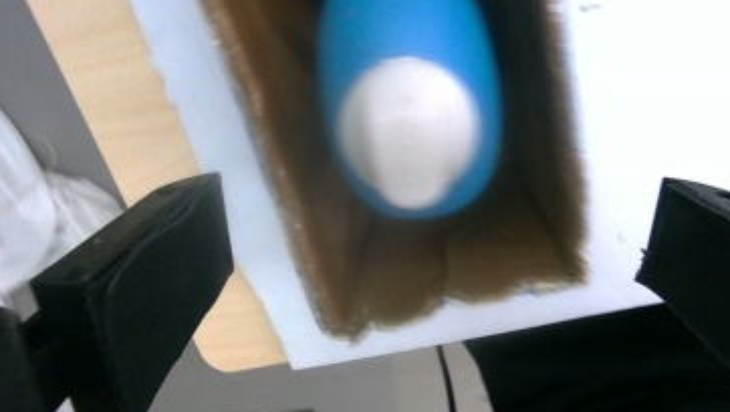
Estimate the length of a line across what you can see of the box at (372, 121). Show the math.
Actual span ~ 9.8 cm
Opposite edges: (254, 137), (570, 96)
Apparent span = sqrt((570 - 254)**2 + (137 - 96)**2) = 319 px
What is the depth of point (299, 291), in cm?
34.5
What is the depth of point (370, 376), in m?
1.168
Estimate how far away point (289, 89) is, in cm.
16.7
